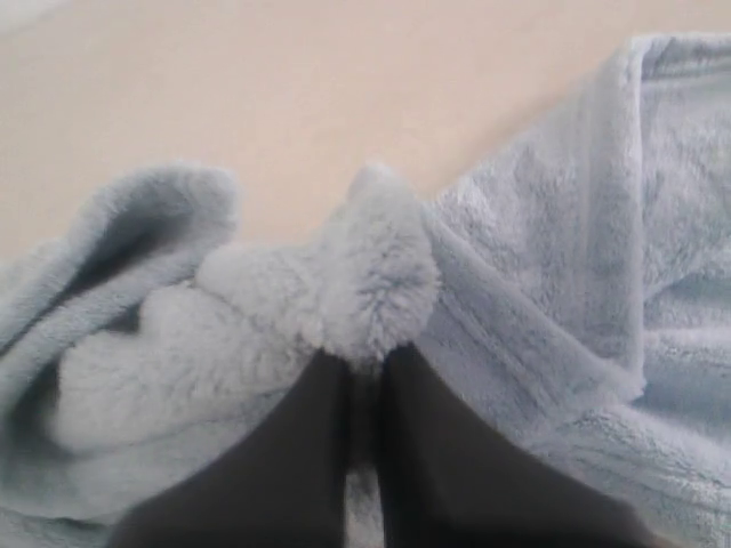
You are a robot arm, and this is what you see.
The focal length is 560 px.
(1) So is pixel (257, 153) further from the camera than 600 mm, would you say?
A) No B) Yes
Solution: A)
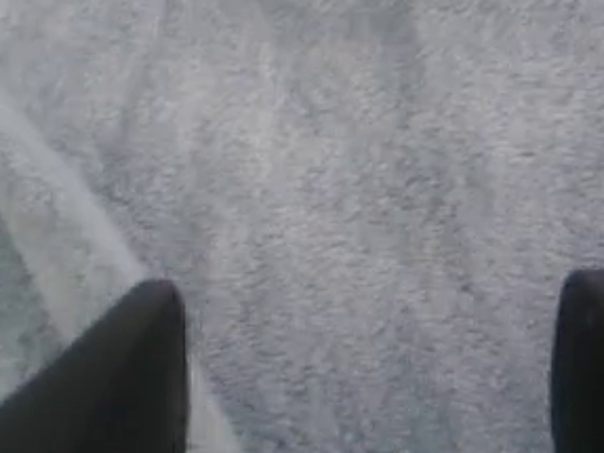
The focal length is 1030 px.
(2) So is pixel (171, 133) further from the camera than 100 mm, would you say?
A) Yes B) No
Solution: A)
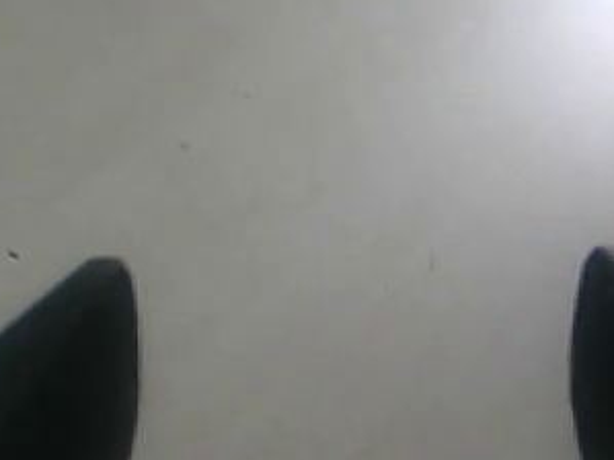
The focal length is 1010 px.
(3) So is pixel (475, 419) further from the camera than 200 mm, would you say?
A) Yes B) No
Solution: A)
